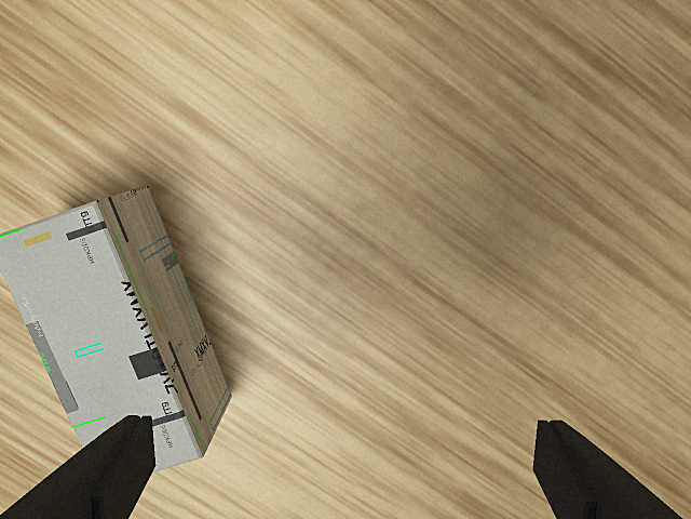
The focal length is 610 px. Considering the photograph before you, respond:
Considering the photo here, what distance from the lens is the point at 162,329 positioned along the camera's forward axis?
171mm

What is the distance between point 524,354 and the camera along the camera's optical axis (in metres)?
0.204

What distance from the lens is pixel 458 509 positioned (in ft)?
0.712

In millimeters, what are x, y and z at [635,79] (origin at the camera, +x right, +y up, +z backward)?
(87, 54, -184)

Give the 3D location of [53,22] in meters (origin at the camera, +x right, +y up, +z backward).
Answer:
(-0.088, 0.072, -0.185)

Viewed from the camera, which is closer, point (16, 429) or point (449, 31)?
point (449, 31)

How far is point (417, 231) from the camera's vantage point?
19.6 centimetres

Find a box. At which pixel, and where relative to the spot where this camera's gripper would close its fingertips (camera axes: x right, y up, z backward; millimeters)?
(118, 323), offset (-60, 21, -35)

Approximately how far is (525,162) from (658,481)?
0.122 metres

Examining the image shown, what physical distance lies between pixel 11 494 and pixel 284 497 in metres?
0.099

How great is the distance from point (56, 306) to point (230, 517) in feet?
0.346

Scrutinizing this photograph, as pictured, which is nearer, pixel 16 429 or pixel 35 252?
pixel 35 252

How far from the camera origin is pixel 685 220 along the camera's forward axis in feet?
0.632

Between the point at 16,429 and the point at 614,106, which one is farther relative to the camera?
the point at 16,429

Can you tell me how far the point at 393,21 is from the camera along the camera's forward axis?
182mm

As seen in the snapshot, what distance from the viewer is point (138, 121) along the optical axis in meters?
0.190

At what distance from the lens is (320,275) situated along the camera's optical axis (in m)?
0.200
